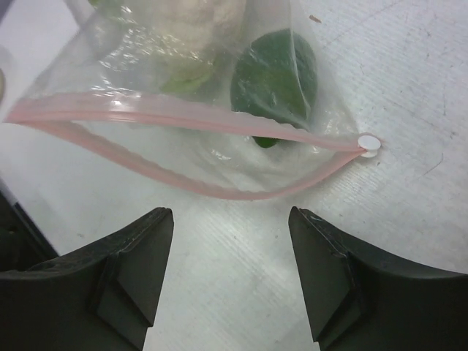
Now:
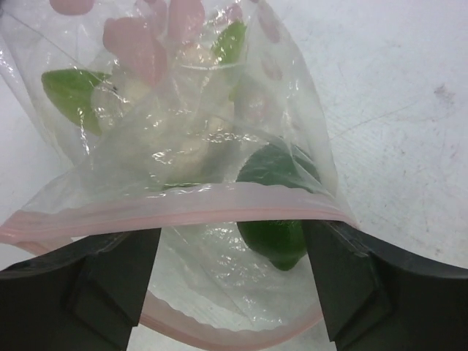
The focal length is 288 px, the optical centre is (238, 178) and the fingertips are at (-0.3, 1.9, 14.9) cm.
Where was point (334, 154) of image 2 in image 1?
[350, 43]
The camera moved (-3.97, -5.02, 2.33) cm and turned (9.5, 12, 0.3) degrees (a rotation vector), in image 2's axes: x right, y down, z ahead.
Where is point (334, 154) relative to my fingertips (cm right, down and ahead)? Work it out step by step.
Match in image 1: (350, 43)
Lens distortion: small
Corrected for the turn = (350, 43) rotated by (-9.5, -12, -0.3) degrees = (280, 103)
Shift in x = 280 - 334 = -54 px
Pixels from centre = 280 - 238 = 42 px
Depth = (focal length * move right - pixels from centre * move ahead) / shift = (288 * (-3.97) - 42 * 2.33) / (-54) = (-1143.36 - 97.86) / (-54) = -1241.22 / (-54) = 23.0 cm
Right of the camera = (x - centre x) * depth / focal length = (334 - 238) * 23.0 / 288 = 7.7 cm
Down from the camera = (y - centre y) * depth / focal length = (154 - 178) * 23.0 / 288 = -1.9 cm
From the fingertips = (right, down, depth) - fingertips = (7.7, -1.9, 23.0) - (-0.3, 1.9, 14.9) = (8.0, -3.8, 8.1) cm
Between the fingers? no
